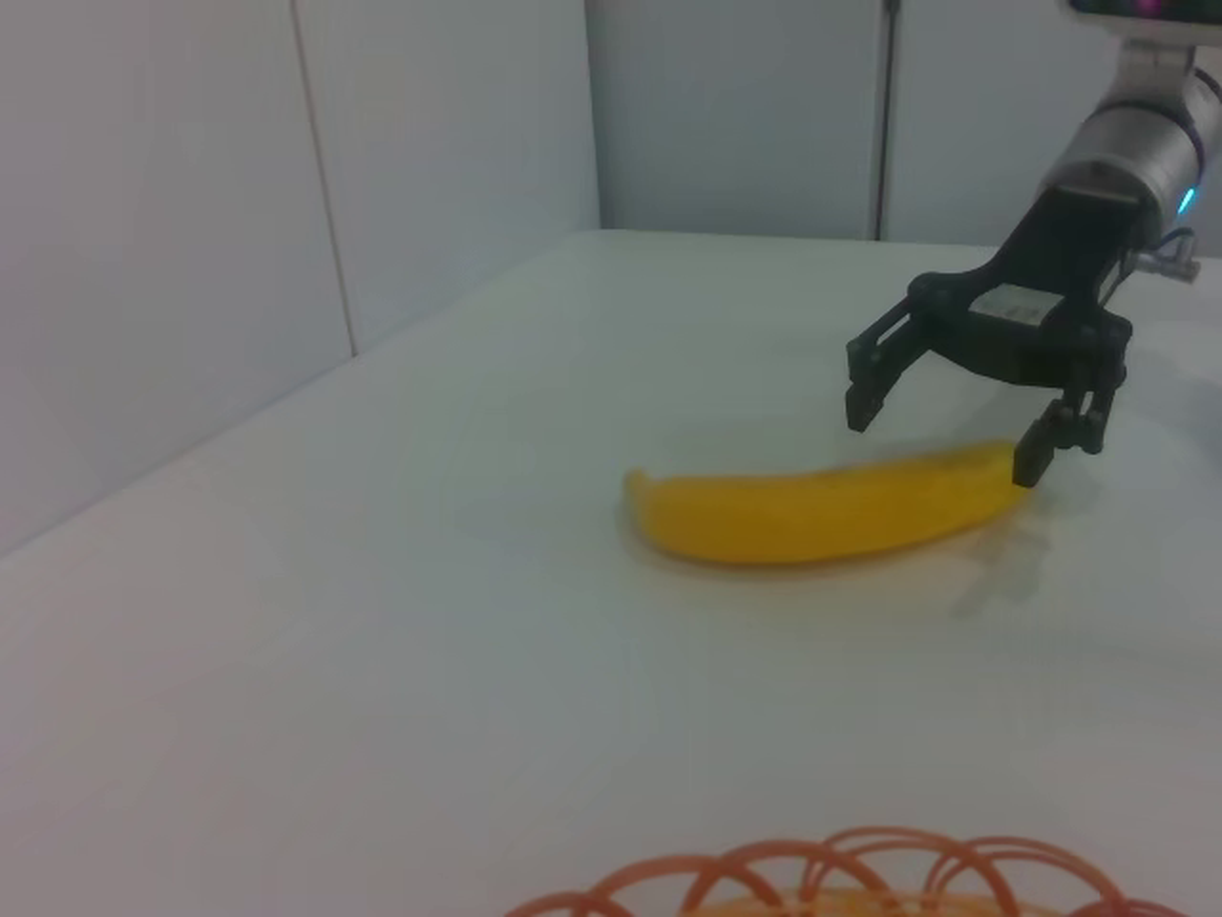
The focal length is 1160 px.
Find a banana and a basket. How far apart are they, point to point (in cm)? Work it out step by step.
Banana: at (909, 501), depth ≈ 48.0 cm
Basket: at (837, 883), depth ≈ 32.6 cm
Gap in the image plane ≈ 11.9 cm
Depth gap = 48.0 − 32.6 = 15.4 cm
Straight-line distance = √(gap in the image plane² + depth gap²) = √(11.9² + 15.4²) = 19.5 cm
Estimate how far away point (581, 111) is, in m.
0.99
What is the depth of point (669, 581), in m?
0.48
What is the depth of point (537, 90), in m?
0.91
